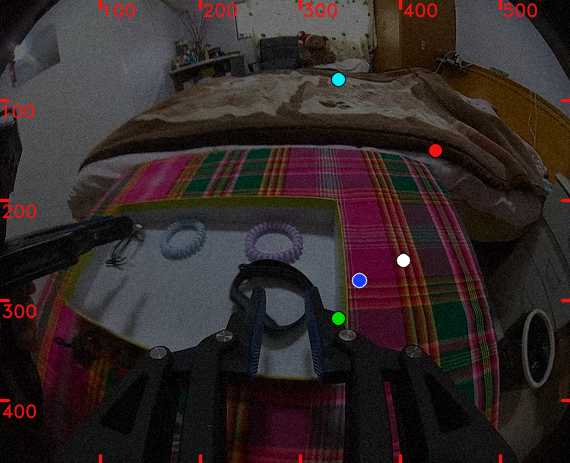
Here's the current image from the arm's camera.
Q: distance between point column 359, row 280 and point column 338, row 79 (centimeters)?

Roughly 143.5 centimeters.

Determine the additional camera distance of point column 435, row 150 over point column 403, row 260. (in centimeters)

My estimate is 18.8 centimeters.

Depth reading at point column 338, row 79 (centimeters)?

The depth is 110.3 centimeters.

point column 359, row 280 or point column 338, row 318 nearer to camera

Point column 338, row 318 is the nearer one.

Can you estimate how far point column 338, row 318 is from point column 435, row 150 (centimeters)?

Around 48.1 centimeters.

